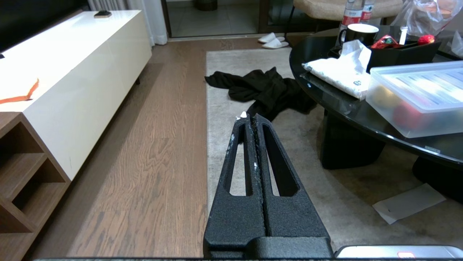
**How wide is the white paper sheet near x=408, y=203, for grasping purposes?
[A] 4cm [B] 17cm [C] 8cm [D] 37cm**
C

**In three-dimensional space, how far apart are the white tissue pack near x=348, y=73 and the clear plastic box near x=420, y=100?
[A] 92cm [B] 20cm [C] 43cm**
B

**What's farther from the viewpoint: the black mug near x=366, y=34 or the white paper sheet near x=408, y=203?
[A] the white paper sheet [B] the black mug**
A

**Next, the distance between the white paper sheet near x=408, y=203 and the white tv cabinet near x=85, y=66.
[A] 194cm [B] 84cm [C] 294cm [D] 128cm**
D

